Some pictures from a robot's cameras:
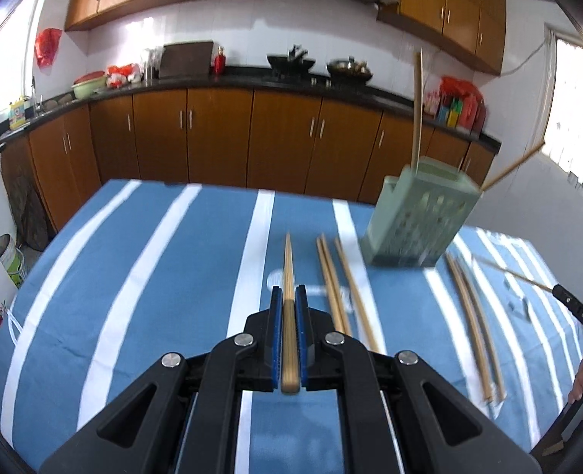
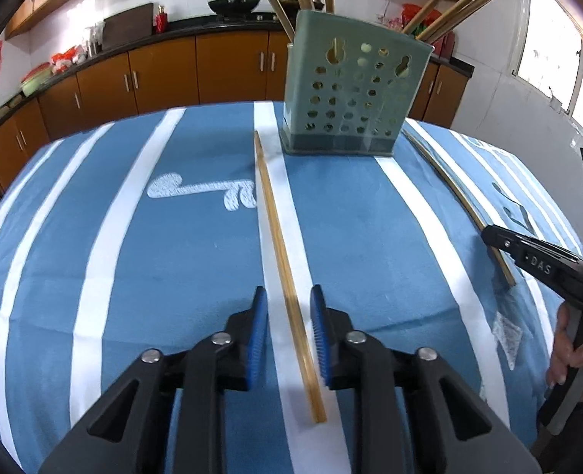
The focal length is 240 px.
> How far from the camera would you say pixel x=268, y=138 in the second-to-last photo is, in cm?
~128.5 centimetres.
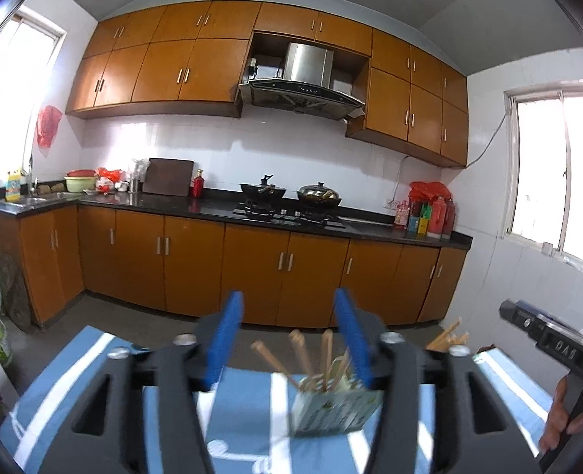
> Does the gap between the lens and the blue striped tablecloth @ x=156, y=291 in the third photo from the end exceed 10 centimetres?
Yes.
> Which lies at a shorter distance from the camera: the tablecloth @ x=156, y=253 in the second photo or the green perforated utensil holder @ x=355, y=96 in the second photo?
The tablecloth.
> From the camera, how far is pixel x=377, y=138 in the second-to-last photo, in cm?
~23.0 centimetres.
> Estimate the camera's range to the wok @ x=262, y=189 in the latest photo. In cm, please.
~145.4 centimetres.
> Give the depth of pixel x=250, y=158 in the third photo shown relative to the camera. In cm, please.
~180.4 centimetres.
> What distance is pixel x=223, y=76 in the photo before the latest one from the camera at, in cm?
~102.2 centimetres.
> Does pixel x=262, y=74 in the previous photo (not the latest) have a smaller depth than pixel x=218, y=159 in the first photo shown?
Yes.
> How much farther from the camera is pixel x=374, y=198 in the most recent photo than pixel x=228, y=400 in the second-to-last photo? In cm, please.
192.2 centimetres.
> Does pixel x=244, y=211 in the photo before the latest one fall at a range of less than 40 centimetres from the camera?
Yes.
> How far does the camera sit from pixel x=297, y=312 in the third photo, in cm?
~154.3 centimetres.
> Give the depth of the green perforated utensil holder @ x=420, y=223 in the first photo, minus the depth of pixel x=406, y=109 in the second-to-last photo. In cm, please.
6.1 centimetres.
